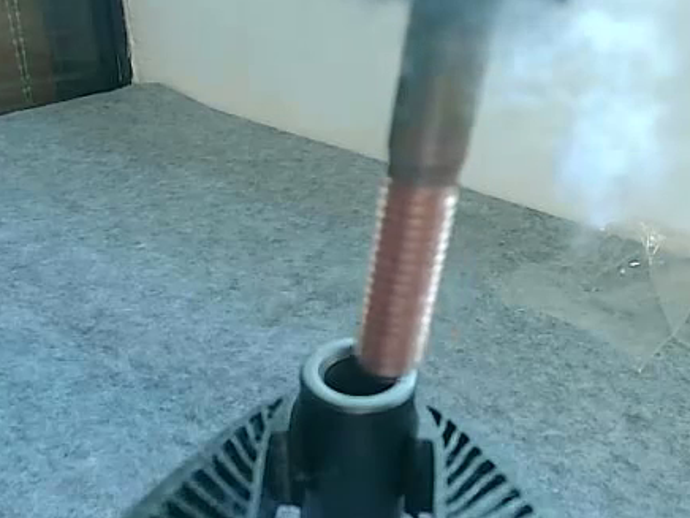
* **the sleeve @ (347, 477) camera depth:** 11.3 centimeters
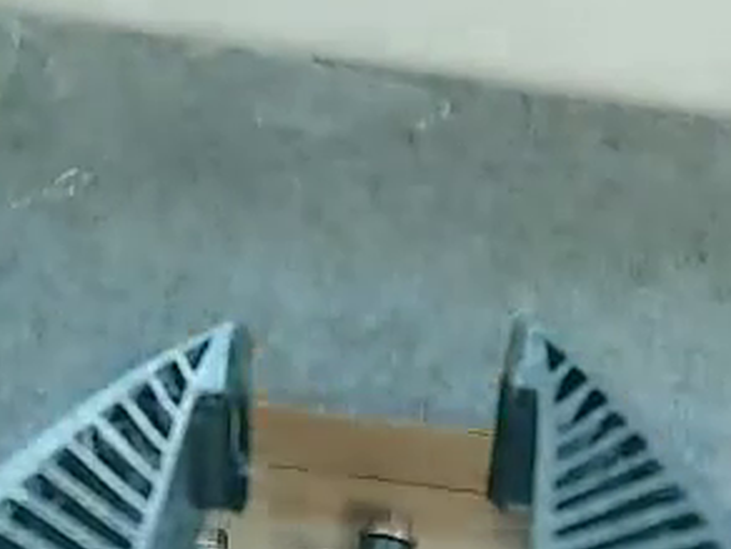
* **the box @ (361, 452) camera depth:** 39.7 centimeters
